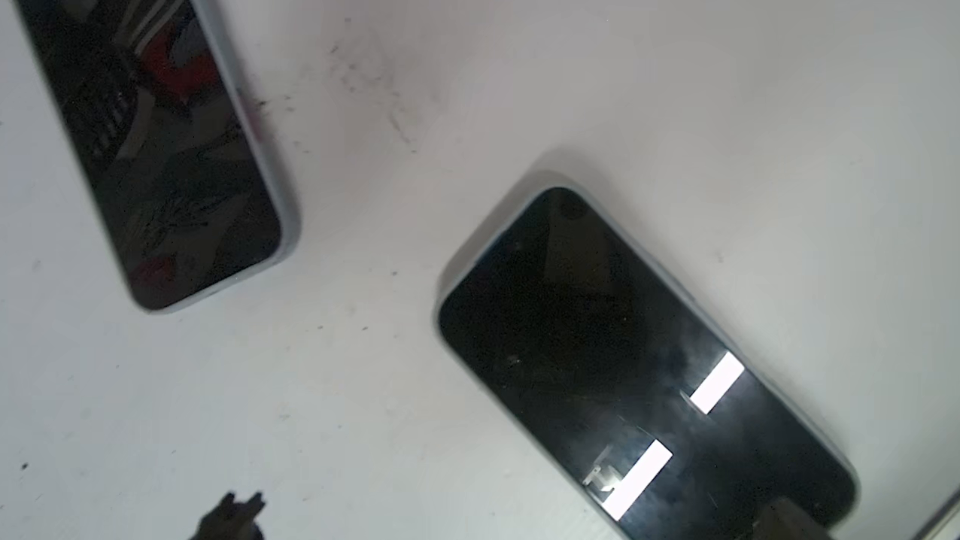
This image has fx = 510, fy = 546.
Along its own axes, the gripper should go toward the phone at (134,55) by 0.144m to the left and 0.058m up.
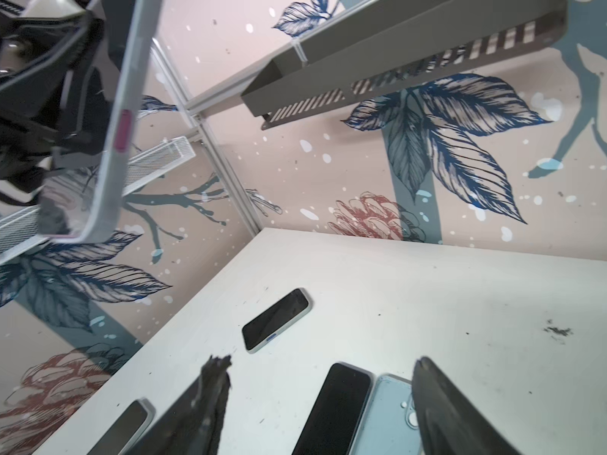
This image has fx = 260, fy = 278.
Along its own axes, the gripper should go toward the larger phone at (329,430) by 0.012m to the right and 0.297m down.
